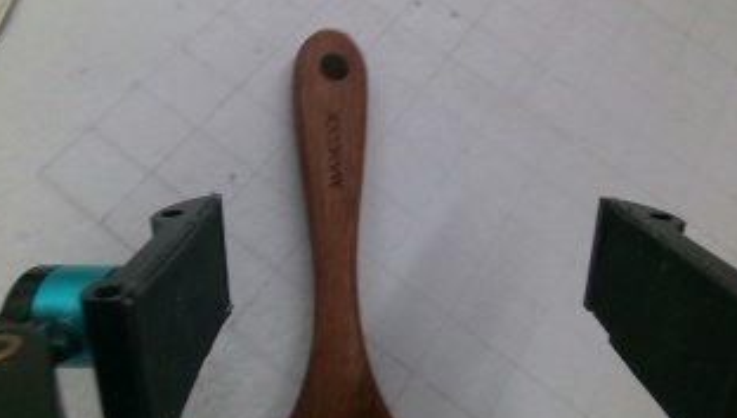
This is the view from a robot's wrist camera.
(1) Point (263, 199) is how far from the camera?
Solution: around 6.0 inches
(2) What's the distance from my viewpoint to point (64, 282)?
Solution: around 2.7 inches
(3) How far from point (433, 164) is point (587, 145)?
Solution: around 2.3 inches
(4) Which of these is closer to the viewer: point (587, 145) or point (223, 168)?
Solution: point (223, 168)
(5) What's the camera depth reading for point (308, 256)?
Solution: around 5.9 inches
